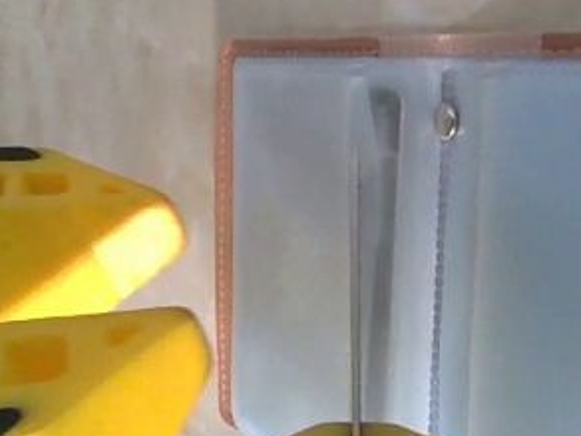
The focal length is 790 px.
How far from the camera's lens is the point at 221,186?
8.19 inches

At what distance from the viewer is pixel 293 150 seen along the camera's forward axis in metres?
0.178

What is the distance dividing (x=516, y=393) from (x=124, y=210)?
0.088 meters

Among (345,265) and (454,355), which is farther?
(345,265)

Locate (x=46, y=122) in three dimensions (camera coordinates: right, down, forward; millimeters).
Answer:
(-106, -42, 348)

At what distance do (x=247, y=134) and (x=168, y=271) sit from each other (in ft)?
0.259

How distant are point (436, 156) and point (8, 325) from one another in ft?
0.259

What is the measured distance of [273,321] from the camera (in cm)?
19.1

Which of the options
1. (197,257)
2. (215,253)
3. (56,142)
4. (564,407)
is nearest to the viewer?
(564,407)

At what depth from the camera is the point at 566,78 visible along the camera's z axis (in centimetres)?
11.7

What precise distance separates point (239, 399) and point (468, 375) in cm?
8.4

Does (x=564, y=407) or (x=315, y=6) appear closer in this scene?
(x=564, y=407)

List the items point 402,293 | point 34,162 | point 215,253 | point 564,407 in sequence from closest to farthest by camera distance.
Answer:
point 564,407
point 402,293
point 34,162
point 215,253

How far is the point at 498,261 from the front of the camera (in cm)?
13.1

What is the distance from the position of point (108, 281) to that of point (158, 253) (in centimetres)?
1.3

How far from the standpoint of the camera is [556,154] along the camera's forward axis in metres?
0.119

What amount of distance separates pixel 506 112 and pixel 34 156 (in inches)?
4.22

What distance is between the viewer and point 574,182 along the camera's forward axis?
0.117 m

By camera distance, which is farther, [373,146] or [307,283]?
[307,283]

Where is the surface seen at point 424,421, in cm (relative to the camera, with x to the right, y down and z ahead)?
(2.6, 3.9, 15.0)

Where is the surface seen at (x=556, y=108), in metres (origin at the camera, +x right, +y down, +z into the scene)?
(0.041, -0.017, 0.118)

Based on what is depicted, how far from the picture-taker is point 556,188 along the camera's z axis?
0.393 feet

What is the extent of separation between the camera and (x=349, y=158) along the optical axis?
0.161m
